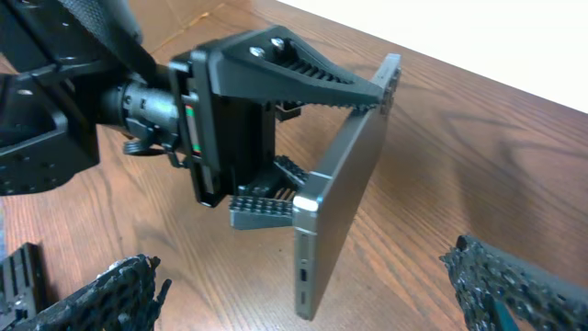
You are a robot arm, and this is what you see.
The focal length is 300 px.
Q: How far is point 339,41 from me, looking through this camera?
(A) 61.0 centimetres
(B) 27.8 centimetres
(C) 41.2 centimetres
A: (A) 61.0 centimetres
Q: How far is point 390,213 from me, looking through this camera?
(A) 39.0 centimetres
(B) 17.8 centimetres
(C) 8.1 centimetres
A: (A) 39.0 centimetres
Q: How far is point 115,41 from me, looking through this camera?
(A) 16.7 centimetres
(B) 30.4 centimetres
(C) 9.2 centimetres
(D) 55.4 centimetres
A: (A) 16.7 centimetres
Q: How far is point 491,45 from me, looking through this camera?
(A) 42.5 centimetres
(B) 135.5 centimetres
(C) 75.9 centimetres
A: (A) 42.5 centimetres
